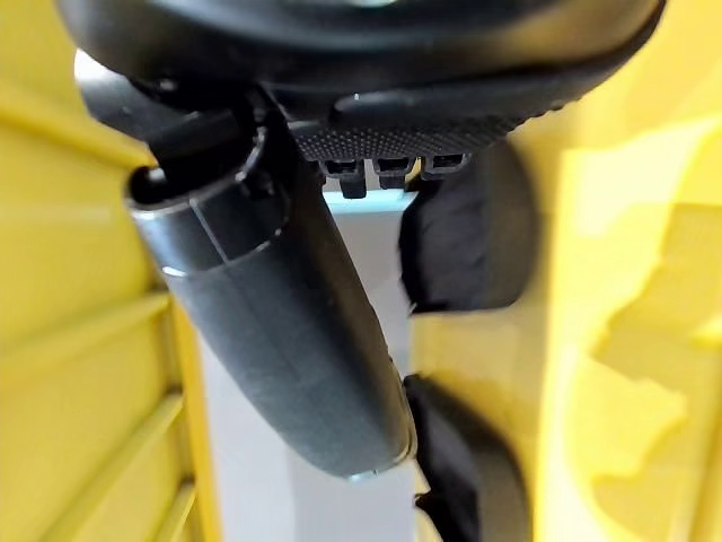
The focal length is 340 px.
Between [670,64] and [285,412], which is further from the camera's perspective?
[670,64]

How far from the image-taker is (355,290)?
0.069m

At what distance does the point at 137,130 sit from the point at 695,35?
0.198 metres

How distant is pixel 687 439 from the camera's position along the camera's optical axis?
0.468 ft

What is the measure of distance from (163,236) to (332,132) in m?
0.033

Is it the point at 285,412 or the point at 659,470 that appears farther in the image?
the point at 659,470

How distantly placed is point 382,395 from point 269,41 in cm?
6.9

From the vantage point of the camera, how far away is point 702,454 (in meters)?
0.137

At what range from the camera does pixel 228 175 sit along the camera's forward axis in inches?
1.97

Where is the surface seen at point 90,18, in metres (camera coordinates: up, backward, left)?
(0.031, -0.039, 0.031)

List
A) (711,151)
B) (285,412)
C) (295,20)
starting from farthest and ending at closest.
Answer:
1. (711,151)
2. (285,412)
3. (295,20)

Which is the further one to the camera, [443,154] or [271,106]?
[443,154]

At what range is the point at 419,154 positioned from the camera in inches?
2.90

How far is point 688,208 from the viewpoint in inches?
5.46

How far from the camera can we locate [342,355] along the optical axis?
68 mm

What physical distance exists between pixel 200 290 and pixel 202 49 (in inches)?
1.32

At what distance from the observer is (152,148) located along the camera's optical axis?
5.2cm

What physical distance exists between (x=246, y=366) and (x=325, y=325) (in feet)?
0.055

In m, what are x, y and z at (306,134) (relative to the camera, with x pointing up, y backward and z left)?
(0.027, -0.063, 0.010)

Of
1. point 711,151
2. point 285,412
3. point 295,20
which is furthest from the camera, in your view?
point 711,151

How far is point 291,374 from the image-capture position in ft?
0.214

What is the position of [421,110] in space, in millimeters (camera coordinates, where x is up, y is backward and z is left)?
(26, -52, -9)

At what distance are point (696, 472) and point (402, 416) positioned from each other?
14.7 centimetres
